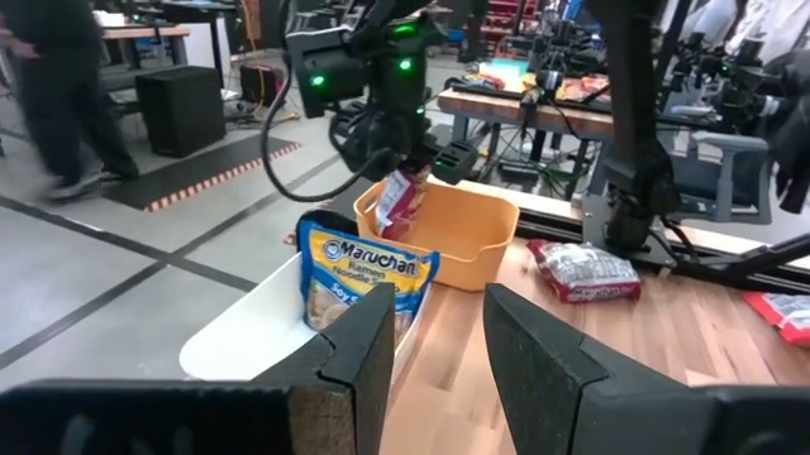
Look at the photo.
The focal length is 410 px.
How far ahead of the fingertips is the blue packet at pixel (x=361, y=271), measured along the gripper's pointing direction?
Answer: 26.3 cm
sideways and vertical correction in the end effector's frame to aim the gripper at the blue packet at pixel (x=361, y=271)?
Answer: Left by 5.6 cm, then down by 11.7 cm
